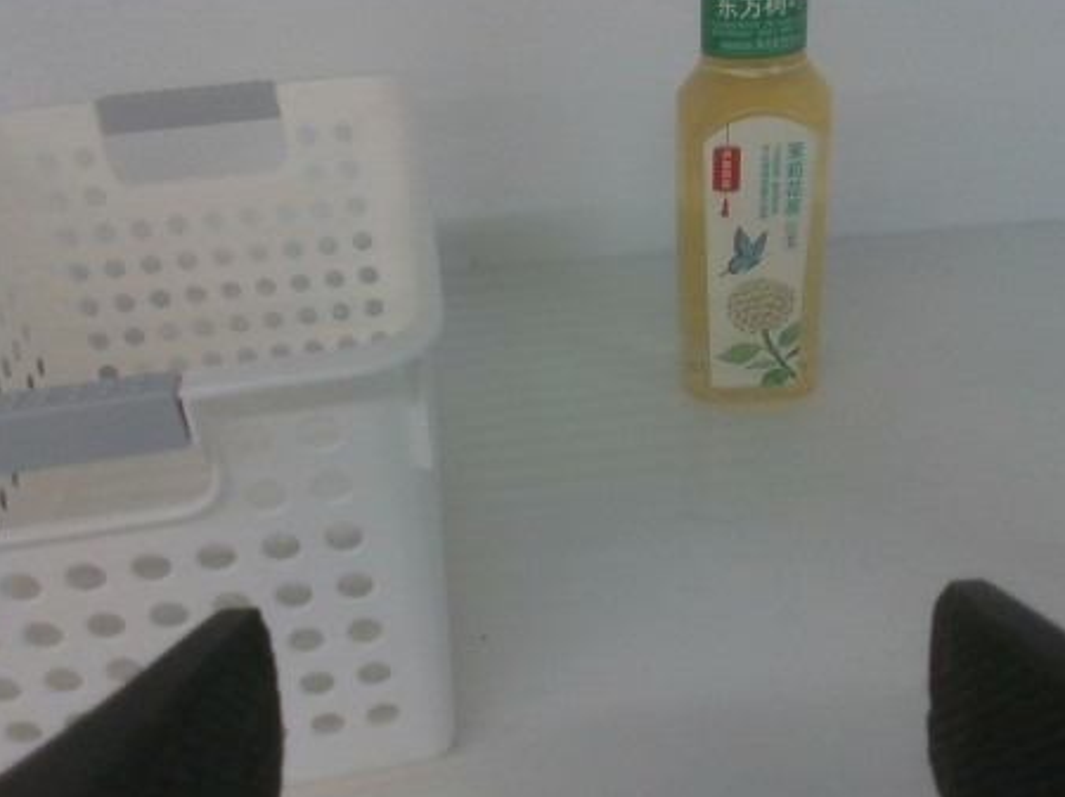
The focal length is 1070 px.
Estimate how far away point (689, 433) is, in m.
0.455
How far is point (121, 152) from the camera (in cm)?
43.9
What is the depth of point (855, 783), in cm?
29.2
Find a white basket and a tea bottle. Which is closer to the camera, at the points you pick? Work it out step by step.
White basket: pixel (133, 445), depth ≈ 21.5 cm
Tea bottle: pixel (753, 197), depth ≈ 42.0 cm
Comparison: 21.5 < 42.0
Closer: white basket
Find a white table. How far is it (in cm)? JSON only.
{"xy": [1007, 445], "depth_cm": 42.8}
